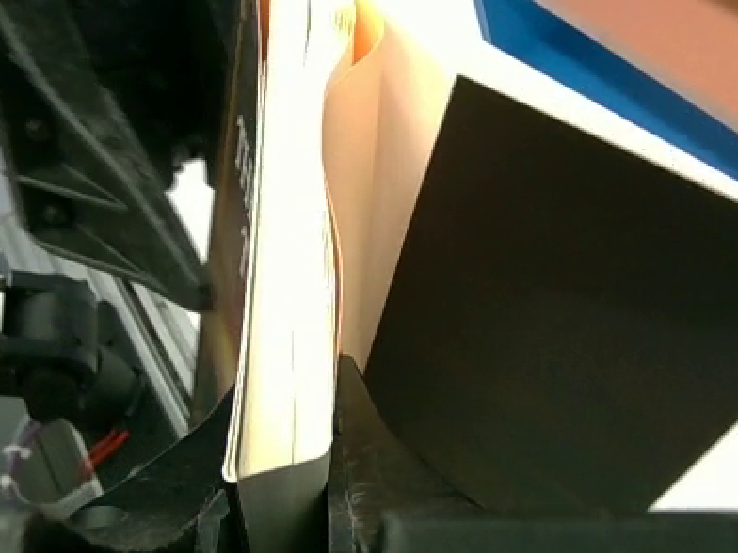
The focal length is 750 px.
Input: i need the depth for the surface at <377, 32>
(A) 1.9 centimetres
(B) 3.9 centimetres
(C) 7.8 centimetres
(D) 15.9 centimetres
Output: (D)
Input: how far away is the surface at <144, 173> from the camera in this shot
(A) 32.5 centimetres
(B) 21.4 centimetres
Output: (B)
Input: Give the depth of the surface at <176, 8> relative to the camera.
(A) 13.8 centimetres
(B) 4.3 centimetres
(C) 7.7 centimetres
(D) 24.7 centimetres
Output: (D)
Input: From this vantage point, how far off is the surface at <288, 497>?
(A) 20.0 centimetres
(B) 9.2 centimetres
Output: (B)
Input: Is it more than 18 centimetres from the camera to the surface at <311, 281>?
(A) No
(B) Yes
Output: (A)
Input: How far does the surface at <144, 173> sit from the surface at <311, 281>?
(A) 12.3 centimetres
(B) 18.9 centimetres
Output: (A)
